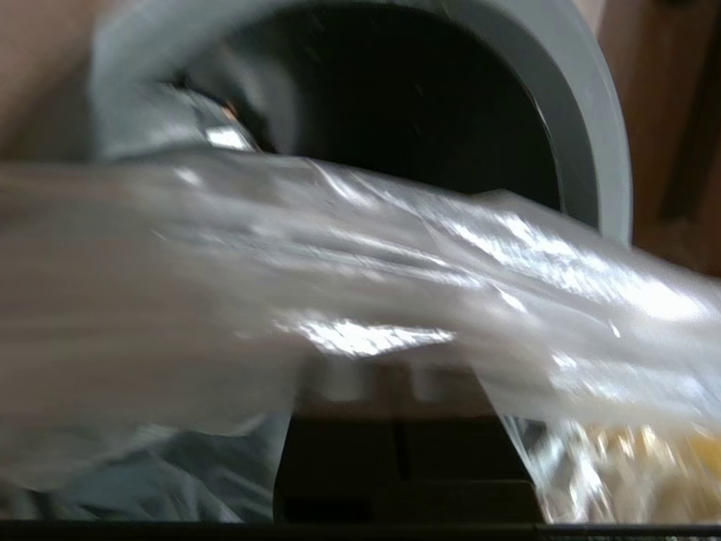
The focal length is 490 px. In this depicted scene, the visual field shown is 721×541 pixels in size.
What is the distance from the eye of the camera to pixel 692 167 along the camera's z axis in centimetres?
78.1

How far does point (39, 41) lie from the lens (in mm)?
299

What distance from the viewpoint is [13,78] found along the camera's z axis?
29.6cm

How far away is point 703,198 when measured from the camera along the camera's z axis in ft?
2.546

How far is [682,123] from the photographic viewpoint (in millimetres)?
780

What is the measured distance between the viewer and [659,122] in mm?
752

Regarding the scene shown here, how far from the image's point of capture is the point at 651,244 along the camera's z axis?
0.799 meters

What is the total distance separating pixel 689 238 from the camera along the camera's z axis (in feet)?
2.557
